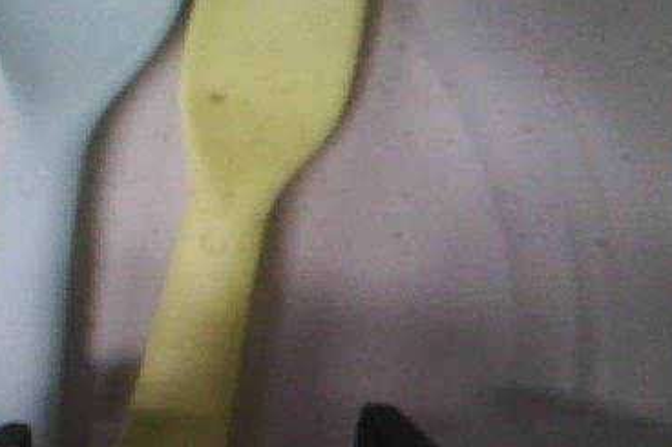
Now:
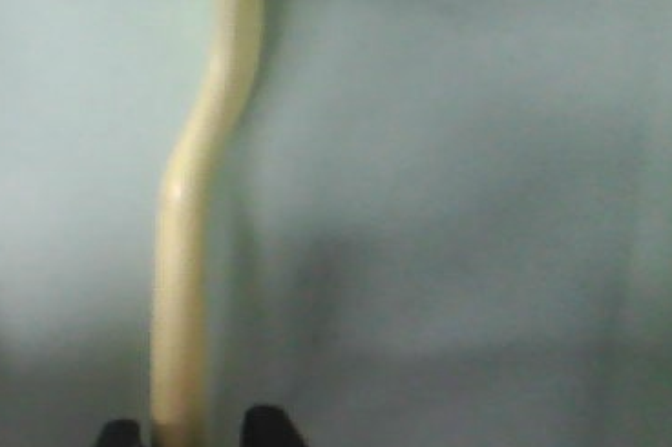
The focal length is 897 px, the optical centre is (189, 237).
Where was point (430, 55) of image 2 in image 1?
out of view
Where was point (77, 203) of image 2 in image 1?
out of view
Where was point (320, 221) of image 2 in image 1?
out of view
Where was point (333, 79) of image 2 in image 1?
out of view
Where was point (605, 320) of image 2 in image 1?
out of view
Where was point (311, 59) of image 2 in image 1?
out of view
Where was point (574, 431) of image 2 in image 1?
out of view
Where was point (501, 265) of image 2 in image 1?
out of view
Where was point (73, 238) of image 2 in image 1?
out of view
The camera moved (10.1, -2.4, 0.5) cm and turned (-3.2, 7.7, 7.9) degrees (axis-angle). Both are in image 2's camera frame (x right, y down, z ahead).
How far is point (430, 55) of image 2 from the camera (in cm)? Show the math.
Same point in image 1: out of view, so can't triangulate
Estimated depth ~ 12.9 cm
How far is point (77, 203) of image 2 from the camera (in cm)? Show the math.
Same point in image 1: out of view, so can't triangulate
Estimated depth ~ 13.1 cm
